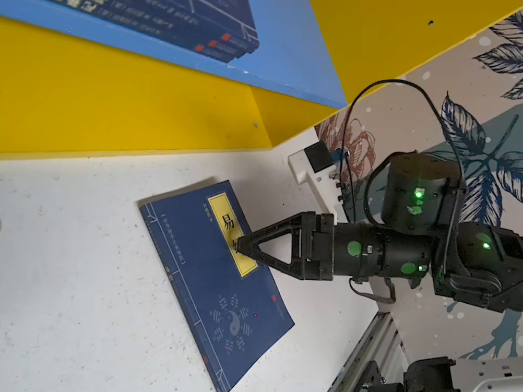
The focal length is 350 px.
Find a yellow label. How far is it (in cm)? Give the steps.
Location: (225, 215)
Endpoints: (215, 195), (250, 272)
Size in pixels = sqrt((250 - 215)^2 + (272 - 195)^2) = 85 px
Actual size ≈ 9.5 cm
Depth = focal length * actual size / size in pixels = 350 * 9.5 / 85 = 39.1 cm
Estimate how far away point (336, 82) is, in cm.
48.8
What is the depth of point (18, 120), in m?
0.25
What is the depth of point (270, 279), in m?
0.46
